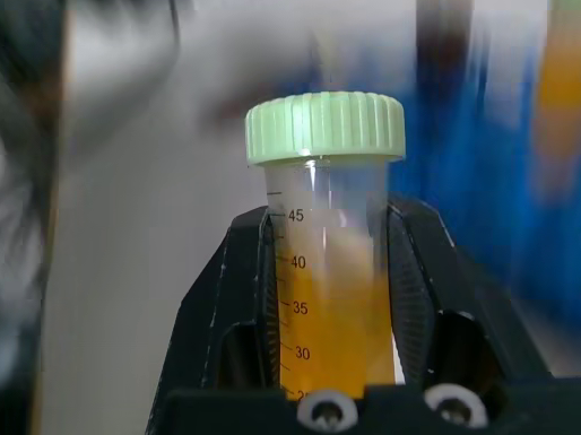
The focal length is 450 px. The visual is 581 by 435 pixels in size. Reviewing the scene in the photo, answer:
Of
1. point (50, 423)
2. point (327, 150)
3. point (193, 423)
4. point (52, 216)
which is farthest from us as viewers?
point (52, 216)

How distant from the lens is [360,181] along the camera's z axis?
0.288 feet

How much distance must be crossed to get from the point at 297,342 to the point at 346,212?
0.03 m

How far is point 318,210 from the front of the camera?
0.287 ft

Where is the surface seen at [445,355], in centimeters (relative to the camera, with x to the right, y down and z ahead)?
(2.4, 2.1, 6.8)

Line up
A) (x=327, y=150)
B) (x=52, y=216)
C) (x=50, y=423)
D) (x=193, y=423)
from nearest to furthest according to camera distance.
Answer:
(x=193, y=423)
(x=327, y=150)
(x=50, y=423)
(x=52, y=216)

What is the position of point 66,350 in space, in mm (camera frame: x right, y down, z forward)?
(-115, 68, 228)

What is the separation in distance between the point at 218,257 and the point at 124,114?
343mm

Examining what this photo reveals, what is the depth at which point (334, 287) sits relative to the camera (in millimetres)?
90

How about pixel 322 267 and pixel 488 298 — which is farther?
pixel 322 267

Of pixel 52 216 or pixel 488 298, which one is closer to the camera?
pixel 488 298

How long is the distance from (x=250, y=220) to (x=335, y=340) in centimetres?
3.0

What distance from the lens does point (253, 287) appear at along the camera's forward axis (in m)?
0.07

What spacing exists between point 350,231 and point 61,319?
0.700ft

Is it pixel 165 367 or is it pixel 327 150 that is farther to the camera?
pixel 327 150

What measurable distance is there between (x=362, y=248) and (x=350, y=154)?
0.02 m

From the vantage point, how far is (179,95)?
0.38 meters

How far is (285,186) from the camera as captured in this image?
0.09 m

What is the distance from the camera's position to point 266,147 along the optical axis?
0.09 metres

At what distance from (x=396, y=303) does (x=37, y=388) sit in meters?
0.20

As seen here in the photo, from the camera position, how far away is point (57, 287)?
260 millimetres

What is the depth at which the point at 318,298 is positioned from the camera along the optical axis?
3.57 inches

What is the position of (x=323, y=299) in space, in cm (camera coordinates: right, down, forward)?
(0.7, 1.6, 9.0)
